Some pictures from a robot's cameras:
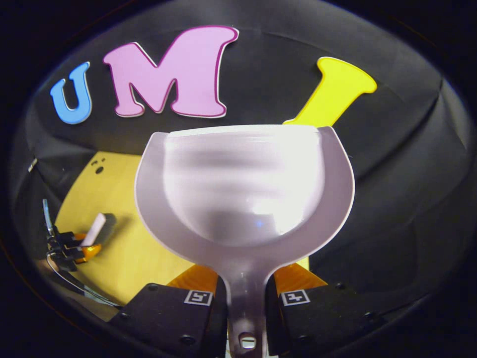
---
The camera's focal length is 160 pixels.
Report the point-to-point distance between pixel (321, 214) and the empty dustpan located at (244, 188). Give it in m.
0.084 meters.
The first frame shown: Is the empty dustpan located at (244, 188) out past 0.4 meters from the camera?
No.
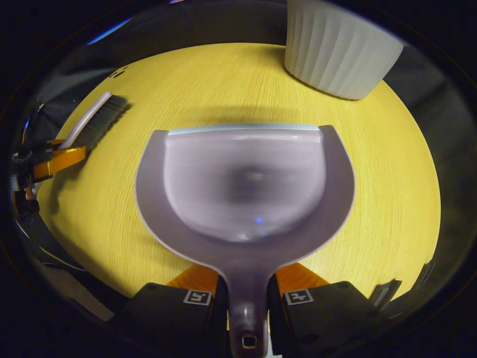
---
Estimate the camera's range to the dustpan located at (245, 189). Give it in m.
0.162 meters.
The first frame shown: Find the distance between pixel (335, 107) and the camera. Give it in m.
0.287 meters.
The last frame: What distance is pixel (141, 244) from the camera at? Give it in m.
0.156 meters.
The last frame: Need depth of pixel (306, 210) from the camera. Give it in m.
0.149 meters.
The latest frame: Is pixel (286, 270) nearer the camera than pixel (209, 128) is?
Yes.
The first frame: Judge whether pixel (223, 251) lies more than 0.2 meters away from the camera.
No.
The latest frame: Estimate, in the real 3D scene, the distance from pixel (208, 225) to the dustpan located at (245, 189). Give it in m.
0.056 meters.
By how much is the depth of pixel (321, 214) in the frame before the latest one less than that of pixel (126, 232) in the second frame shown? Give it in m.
0.026 meters.
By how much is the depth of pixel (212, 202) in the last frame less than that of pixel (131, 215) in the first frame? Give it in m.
0.301 meters.
